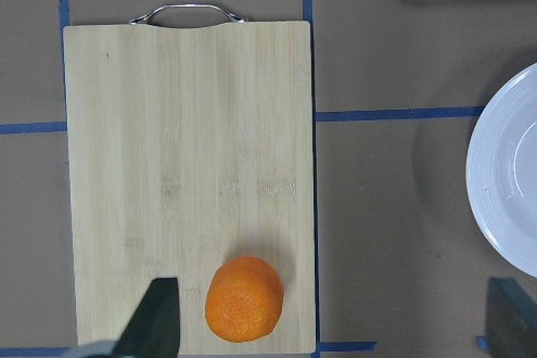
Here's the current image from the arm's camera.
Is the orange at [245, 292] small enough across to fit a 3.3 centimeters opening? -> no
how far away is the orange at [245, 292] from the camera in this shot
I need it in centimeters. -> Around 45 centimeters.
